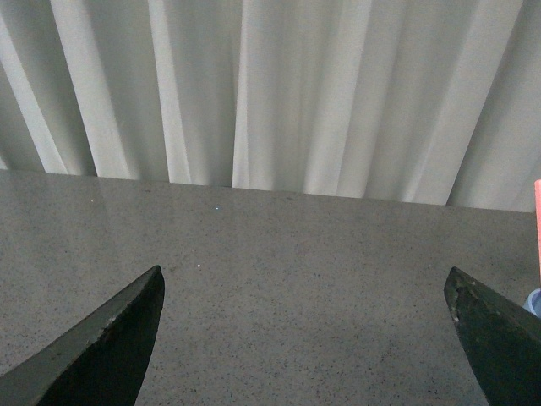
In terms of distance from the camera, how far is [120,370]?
0.076m

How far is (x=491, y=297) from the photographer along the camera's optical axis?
83mm

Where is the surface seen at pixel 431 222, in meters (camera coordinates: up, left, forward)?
(-0.026, -0.298, 0.620)

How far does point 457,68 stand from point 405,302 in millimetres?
366

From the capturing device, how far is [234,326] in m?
0.407

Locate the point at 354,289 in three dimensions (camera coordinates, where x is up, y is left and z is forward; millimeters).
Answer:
(-113, -117, 466)

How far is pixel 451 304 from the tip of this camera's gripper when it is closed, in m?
0.044

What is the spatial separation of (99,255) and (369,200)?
0.500 m

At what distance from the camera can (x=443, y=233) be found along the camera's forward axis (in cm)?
58.9

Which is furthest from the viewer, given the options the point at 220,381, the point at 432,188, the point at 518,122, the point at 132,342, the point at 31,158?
the point at 31,158

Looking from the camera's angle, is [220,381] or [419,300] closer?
[220,381]

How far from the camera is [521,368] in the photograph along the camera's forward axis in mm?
73

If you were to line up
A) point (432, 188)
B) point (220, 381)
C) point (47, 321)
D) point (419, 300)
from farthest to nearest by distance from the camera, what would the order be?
point (432, 188), point (419, 300), point (47, 321), point (220, 381)

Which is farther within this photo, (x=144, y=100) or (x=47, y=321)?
(x=144, y=100)

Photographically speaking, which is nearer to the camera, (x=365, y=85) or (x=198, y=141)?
(x=365, y=85)

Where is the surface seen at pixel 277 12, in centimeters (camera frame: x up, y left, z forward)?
(29.6, -1.1, 50.8)

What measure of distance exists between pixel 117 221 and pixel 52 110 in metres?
0.268

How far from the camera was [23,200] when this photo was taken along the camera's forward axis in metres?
0.644

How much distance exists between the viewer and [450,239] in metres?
0.575

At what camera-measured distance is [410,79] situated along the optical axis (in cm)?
56.0

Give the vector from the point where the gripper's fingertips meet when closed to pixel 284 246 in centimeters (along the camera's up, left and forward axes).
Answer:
(-4.1, -1.4, 44.2)

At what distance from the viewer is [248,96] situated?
1.883ft

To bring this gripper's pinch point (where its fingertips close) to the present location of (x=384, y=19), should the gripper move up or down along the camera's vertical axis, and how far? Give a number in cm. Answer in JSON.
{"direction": "up", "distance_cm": 30.1}

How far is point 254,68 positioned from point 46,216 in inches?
17.72

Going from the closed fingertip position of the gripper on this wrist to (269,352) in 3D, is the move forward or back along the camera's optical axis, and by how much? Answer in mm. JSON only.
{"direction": "forward", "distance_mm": 277}

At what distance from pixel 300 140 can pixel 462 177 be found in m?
0.322

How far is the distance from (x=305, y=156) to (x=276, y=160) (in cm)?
5.7
